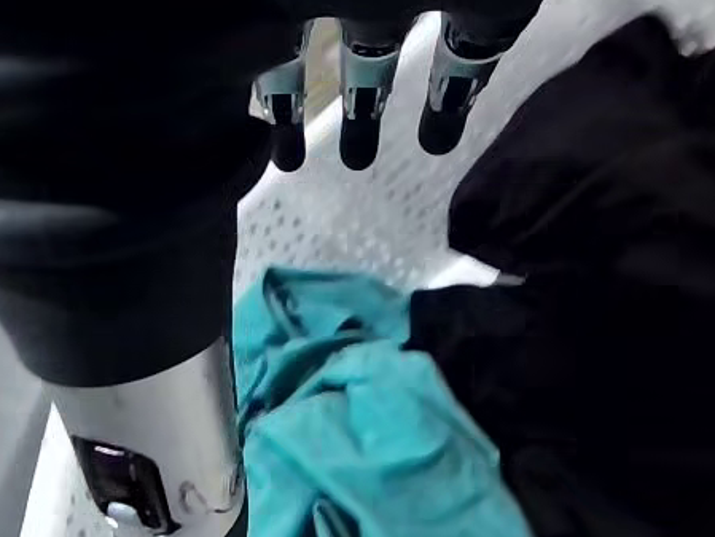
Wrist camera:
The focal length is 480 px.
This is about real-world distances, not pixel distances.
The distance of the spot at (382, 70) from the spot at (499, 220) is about 0.118 meters.
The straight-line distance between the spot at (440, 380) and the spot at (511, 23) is 0.158 meters.
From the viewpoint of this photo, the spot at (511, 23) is 0.101 meters away.
